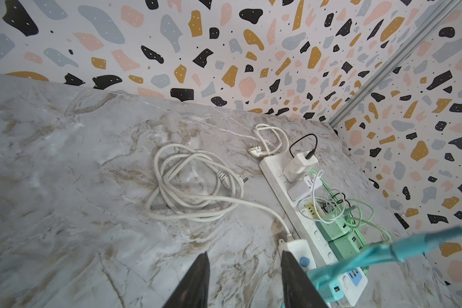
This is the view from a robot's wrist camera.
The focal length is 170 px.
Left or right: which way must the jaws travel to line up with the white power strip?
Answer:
right
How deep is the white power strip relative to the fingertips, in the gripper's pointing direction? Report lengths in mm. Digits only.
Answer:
291
